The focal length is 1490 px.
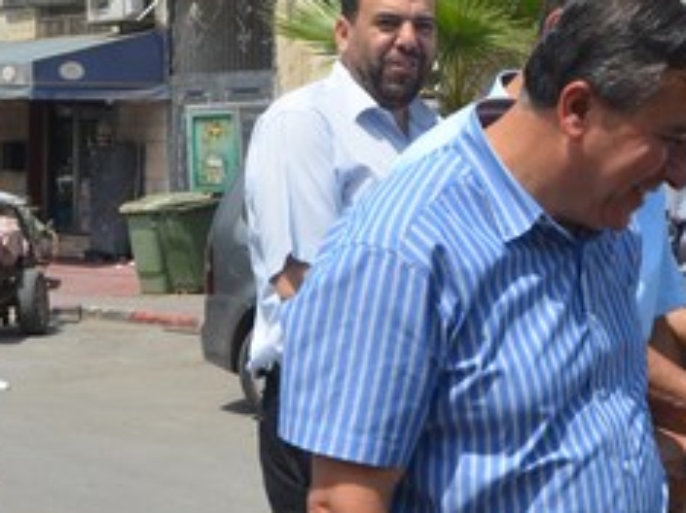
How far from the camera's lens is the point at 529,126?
203 centimetres

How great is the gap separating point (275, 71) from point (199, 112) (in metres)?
1.57

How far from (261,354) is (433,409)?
1.56 metres

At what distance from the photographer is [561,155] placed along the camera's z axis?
1984 millimetres

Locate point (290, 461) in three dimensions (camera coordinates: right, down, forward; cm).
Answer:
(-11, 44, 323)

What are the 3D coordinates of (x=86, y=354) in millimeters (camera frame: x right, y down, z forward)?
(-2090, 794, 12479)

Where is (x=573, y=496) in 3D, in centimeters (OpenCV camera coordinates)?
(31, 32, 200)

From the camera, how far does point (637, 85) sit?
193 cm

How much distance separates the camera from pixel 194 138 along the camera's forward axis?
20579 millimetres

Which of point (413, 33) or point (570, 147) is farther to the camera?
point (413, 33)

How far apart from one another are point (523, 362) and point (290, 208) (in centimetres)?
157

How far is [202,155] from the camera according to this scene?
805 inches

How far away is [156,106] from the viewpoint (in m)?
21.5

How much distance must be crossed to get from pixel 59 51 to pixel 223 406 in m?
11.8

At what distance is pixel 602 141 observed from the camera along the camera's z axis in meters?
1.97

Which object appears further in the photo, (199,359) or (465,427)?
(199,359)

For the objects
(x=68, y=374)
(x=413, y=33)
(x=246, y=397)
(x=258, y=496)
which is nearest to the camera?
(x=413, y=33)

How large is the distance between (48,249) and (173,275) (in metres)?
2.27

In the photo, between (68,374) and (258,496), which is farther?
(68,374)

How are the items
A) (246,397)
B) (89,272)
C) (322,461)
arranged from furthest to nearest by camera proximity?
(89,272)
(246,397)
(322,461)

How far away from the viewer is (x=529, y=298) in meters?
1.99

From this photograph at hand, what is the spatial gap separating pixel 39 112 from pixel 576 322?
22.5m

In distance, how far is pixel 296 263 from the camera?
3.41 m
